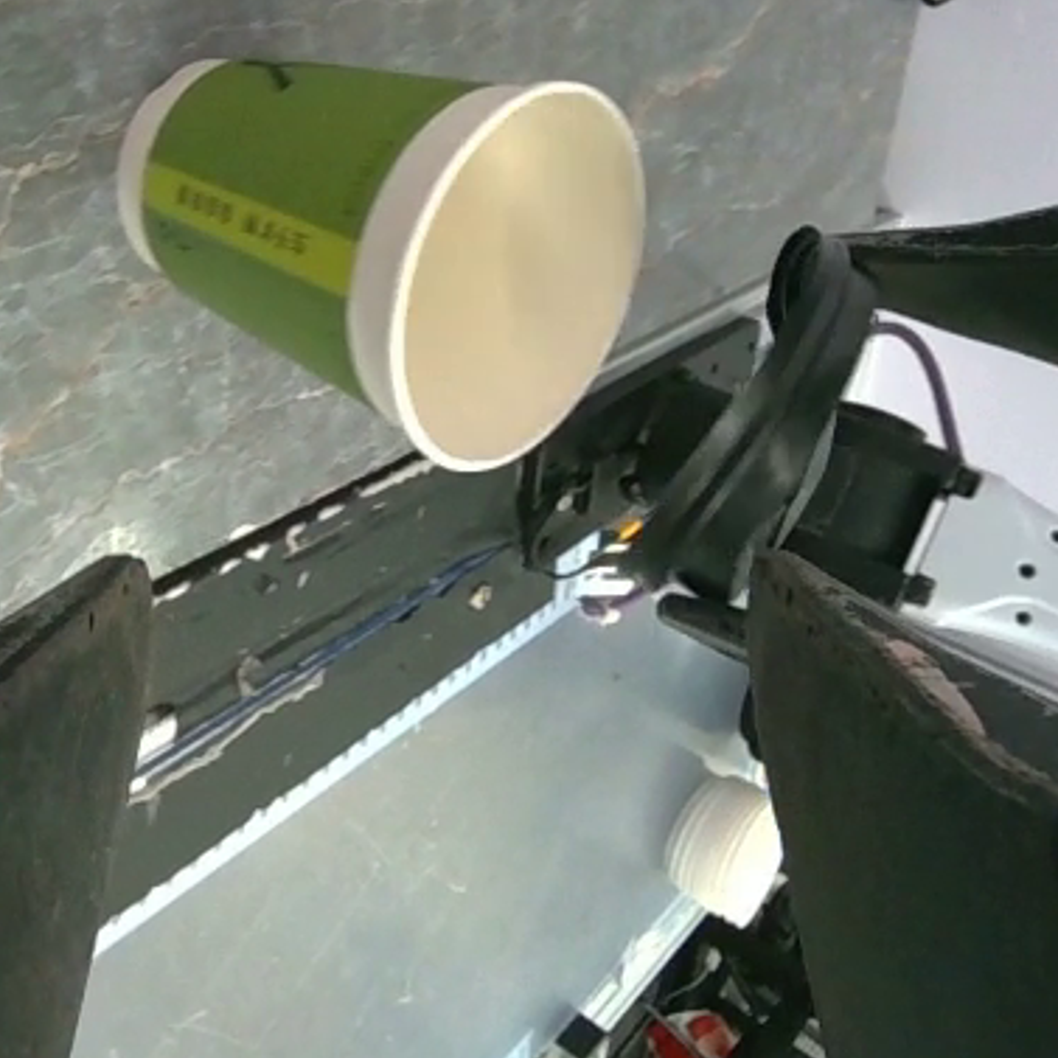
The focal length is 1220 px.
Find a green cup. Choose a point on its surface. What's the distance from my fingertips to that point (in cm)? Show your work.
Where the fingertips would meet: at (444, 577), depth: about 14.9 cm
Green cup: at (394, 217), depth: about 23.7 cm
Forward = object depth - fingertip depth = 23.7 - 14.9 = 8.8 cm
Right of the fingertips: about -1.1 cm
Down from the fingertips: about -5.9 cm
Distance = sqrt(forward^2 + right^2 + down^2) = sqrt(8.8^2 + (-1.1)^2 + (-5.9)^2) = 10.7 cm
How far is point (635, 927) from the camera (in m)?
0.864
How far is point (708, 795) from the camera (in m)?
0.848
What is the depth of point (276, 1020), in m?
0.509
